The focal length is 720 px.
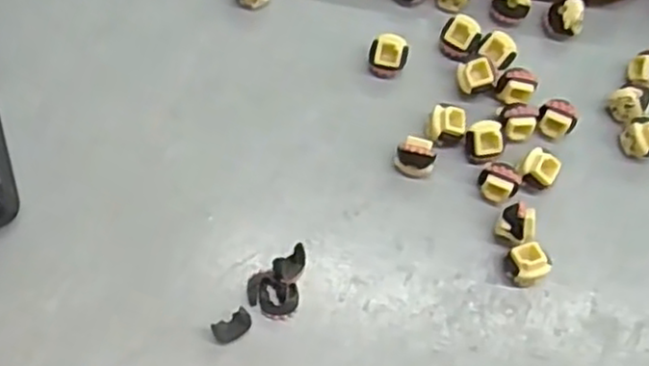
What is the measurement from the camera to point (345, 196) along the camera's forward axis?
30.0 centimetres

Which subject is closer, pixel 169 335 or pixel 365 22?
pixel 169 335

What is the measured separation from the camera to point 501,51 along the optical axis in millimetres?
310

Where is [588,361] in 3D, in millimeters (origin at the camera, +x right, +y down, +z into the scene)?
(103, 70, 282)

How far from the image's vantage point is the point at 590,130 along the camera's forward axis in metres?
0.313

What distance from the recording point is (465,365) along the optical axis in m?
0.281

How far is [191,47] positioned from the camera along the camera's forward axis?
320mm

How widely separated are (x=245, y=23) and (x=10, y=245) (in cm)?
13.9

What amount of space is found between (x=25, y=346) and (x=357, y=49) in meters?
0.186

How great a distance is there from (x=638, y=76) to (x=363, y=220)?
0.133m

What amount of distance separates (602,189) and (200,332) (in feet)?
0.582

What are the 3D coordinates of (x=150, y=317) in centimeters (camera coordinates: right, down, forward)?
(-6.9, 5.4, 28.2)

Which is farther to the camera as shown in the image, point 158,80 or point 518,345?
point 158,80

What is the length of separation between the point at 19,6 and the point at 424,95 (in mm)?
188

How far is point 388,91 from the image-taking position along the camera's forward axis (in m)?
0.316

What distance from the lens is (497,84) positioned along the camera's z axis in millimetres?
309

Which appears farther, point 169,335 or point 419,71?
point 419,71

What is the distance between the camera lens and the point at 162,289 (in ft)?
0.938

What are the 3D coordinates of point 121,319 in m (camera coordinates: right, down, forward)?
(-0.081, 0.054, 0.282)

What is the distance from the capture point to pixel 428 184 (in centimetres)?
30.2

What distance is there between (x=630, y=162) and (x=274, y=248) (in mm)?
156
